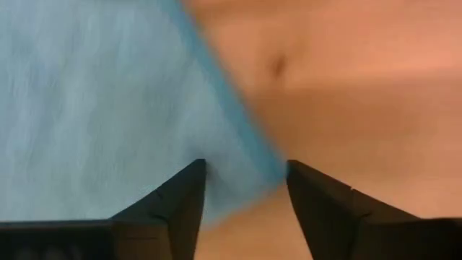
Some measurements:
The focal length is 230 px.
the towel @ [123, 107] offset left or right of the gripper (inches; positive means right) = -3
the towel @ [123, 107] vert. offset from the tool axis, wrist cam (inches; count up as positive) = 1
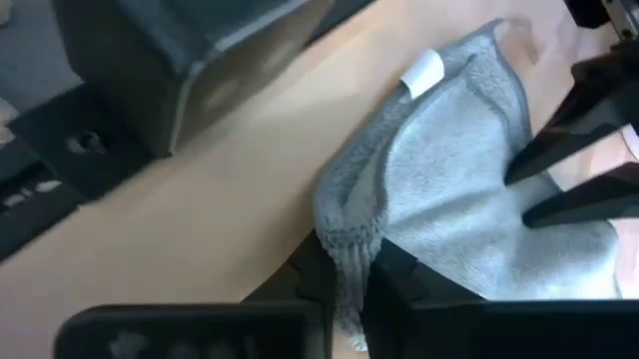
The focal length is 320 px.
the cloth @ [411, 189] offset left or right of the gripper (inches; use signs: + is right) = 1
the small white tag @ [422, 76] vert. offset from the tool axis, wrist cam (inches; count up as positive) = 2
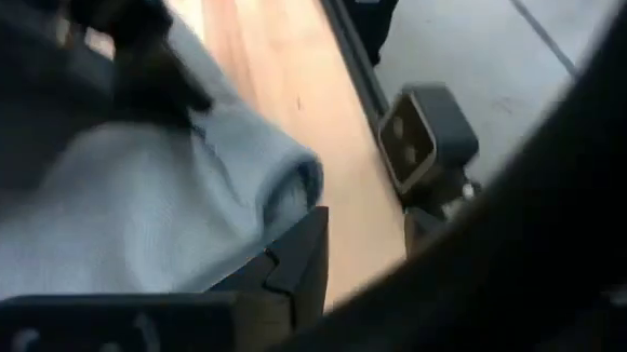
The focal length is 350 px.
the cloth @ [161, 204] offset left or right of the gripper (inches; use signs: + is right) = -3
